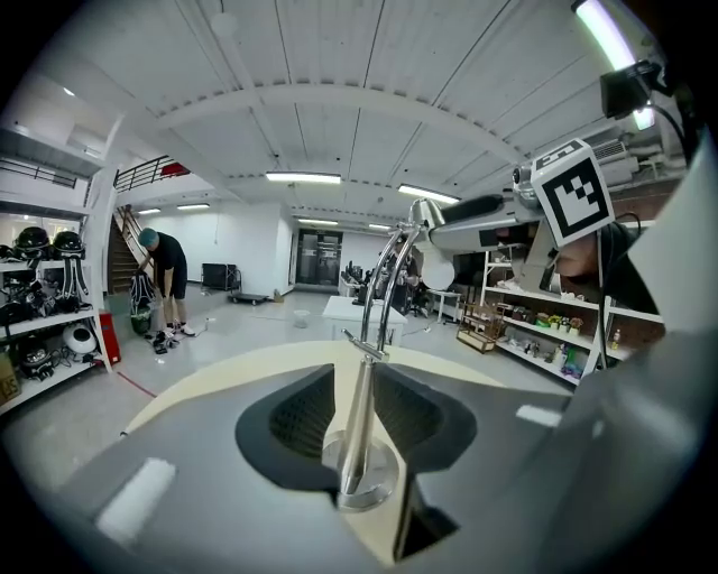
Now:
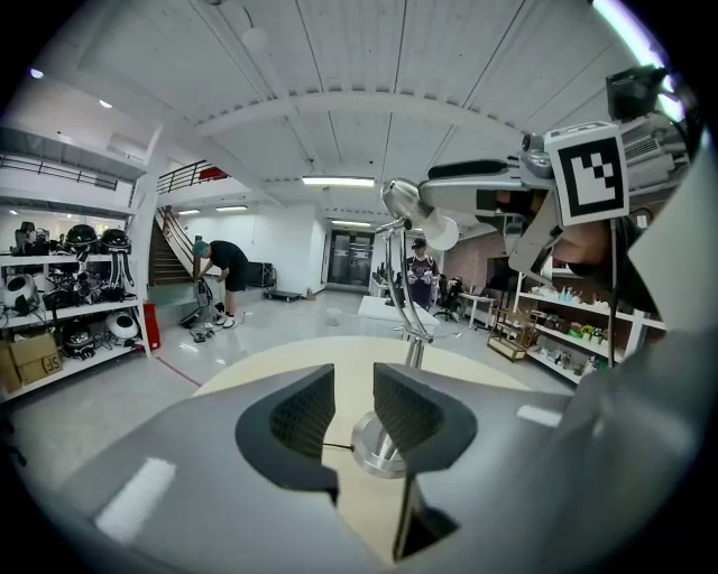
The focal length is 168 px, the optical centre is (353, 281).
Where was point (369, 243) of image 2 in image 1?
[337, 242]
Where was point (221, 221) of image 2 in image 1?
[183, 220]
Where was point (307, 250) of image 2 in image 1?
[273, 250]
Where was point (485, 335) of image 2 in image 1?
[454, 329]
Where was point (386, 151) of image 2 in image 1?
[354, 148]
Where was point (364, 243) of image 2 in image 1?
[332, 242]
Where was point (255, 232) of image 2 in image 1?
[218, 232]
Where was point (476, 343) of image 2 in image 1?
[445, 337]
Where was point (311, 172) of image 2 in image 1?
[276, 167]
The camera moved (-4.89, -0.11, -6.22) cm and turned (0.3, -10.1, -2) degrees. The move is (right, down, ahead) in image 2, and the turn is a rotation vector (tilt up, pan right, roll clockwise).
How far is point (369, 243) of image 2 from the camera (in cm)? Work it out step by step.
Match in image 1: (337, 242)
Lens distortion: small
Corrected for the turn = (337, 242) rotated by (-0.3, 10.1, 2) degrees = (368, 243)
Parallax in x = 368 - 369 = -1 px, too small to triangulate
Depth ~ 524.4 cm
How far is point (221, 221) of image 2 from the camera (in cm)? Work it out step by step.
Match in image 1: (183, 220)
Lens distortion: too large to triangulate
Depth ~ 437.4 cm
